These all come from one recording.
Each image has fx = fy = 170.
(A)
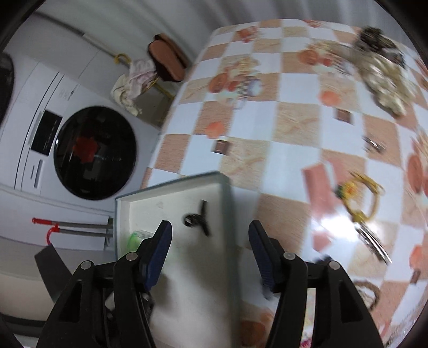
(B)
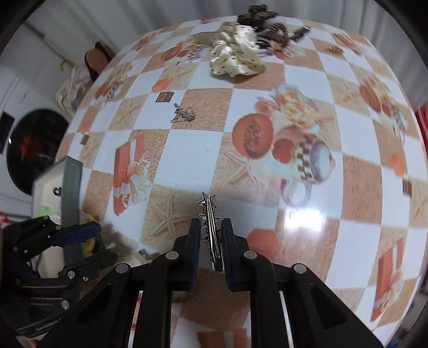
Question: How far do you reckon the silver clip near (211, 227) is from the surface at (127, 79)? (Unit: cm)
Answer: Approx. 31.9 centimeters

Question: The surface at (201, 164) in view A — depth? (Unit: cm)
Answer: Approx. 23.3 centimeters

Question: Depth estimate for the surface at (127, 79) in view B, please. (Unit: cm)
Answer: Approx. 25.1 centimeters

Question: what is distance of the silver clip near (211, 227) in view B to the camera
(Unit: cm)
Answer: Approx. 12.6 centimeters

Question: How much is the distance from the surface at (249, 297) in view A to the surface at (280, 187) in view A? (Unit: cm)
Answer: Approx. 13.7 centimeters

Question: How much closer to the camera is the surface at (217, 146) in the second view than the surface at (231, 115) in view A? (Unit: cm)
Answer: 6.8 centimeters

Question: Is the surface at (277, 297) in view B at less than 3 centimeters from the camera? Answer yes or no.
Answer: No

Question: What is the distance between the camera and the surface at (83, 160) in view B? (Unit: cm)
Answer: Approx. 22.2 centimeters

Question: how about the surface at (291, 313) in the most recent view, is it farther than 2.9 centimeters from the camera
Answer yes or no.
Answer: Yes

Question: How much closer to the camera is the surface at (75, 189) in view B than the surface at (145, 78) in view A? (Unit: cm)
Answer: 40.9 centimeters

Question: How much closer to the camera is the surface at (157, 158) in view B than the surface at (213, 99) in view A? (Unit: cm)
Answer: 7.7 centimeters

